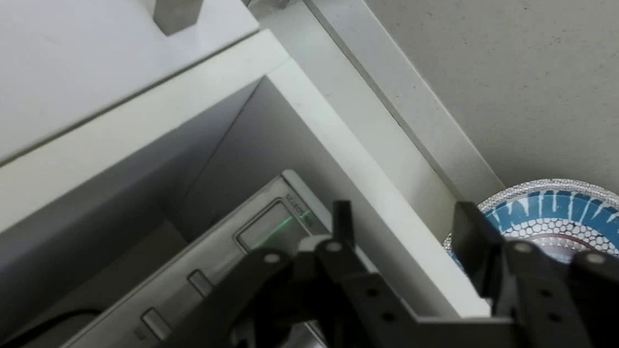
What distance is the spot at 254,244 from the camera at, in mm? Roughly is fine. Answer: Somewhere near 181 mm.
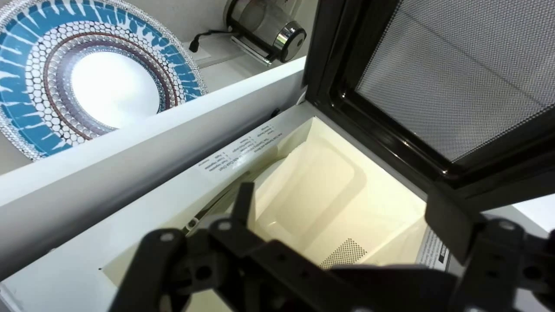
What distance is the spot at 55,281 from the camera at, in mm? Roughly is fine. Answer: Somewhere near 192 mm.
